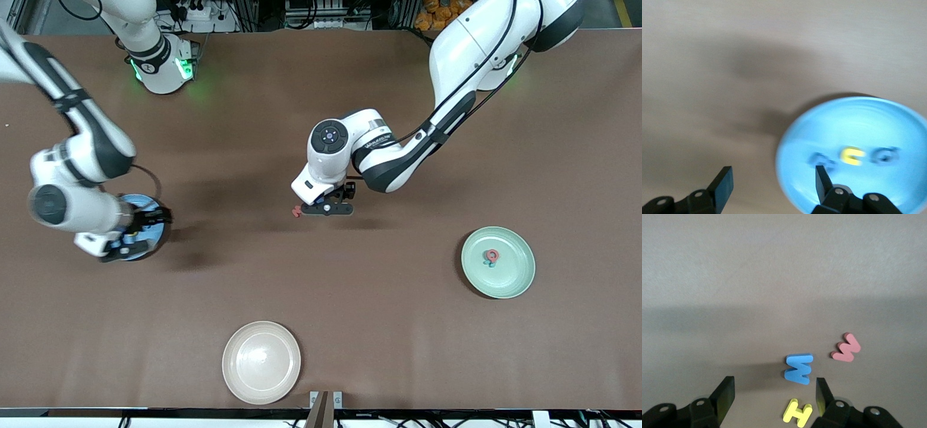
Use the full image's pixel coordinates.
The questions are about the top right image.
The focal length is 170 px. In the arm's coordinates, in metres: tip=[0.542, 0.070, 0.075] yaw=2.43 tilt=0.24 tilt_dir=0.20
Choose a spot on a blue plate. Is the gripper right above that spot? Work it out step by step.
Blue plate: at (851, 134)
Going straight down, the gripper lands at: (783, 141)
Gap right in the picture: about 0.088 m
Gap up in the picture: about 0.004 m
Picture right, in the arm's axes = (cos(yaw), sin(yaw)) = (cos(2.43), sin(2.43)) = (-0.757, 0.653)
Picture up, in the arm's axes = (-sin(yaw), cos(yaw)) = (-0.653, -0.757)
Move = gap right * picture right + gap up * picture up = 0.088 * (-0.757, 0.653) + 0.004 * (-0.653, -0.757) = (-0.069, 0.054) m
New position = tip + move = (0.542, 0.070) + (-0.069, 0.054) = (0.473, 0.124) m
Length of the move = sqrt((-0.069)^2 + 0.054^2) = 0.088 m
Lined up (within 0.02 m)? 0.088 >= 0.02, so no
